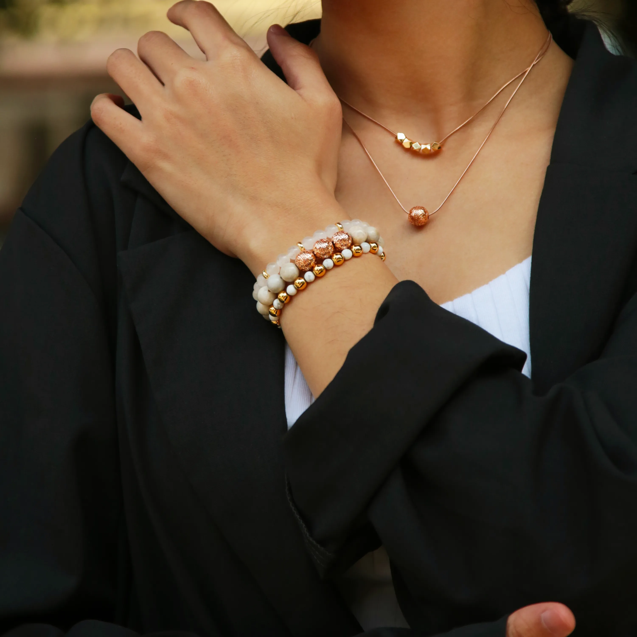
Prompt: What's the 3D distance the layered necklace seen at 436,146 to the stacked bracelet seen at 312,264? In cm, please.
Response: It comes to 14.3 cm.

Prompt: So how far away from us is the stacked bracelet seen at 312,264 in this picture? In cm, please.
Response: It's about 51.2 cm away.

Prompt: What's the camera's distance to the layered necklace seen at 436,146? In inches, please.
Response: That's 24.1 in.

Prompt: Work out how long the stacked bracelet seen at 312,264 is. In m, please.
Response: I'd say 0.066 m.

